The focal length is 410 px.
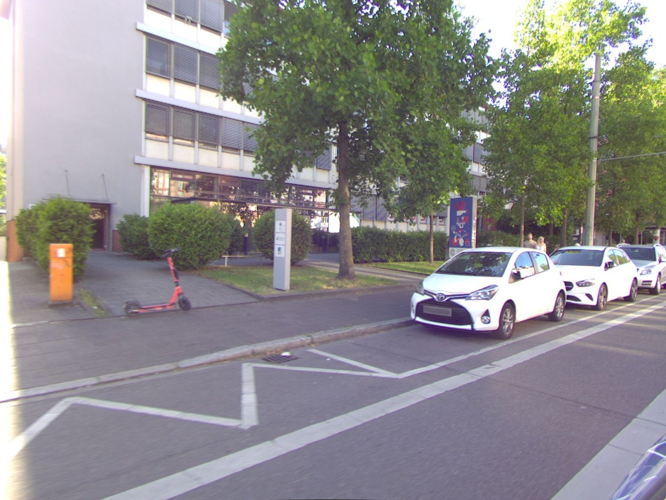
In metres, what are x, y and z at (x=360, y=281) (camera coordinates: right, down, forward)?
(0.82, 0.91, 12.50)

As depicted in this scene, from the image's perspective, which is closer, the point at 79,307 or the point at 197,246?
the point at 79,307

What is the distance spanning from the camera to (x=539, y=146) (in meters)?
17.7

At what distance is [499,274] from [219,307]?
5.56 metres

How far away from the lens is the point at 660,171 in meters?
30.5

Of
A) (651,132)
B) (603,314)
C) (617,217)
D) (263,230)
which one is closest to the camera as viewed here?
(603,314)

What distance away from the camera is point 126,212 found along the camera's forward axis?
69.3 feet

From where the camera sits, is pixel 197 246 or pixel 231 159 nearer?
pixel 197 246

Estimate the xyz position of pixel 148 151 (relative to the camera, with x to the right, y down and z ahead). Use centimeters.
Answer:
(-981, -505, 2184)

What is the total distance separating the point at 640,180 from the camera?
88.8ft

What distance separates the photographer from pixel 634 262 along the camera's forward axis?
46.1ft

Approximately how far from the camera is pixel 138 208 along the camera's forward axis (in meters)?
21.5

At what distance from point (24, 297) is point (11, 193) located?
781 inches

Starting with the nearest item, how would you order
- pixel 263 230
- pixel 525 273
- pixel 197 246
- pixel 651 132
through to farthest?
pixel 525 273, pixel 197 246, pixel 263 230, pixel 651 132

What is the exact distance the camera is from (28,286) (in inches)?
412

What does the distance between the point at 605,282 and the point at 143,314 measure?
1050 cm

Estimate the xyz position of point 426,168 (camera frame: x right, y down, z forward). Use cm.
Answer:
(246, -207, 1086)

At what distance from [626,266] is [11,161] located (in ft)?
99.5

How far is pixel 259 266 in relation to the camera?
16.3 m

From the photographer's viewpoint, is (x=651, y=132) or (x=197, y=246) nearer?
(x=197, y=246)

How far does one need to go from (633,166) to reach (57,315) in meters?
32.6

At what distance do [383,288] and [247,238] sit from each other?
10699mm

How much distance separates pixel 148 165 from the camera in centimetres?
2160
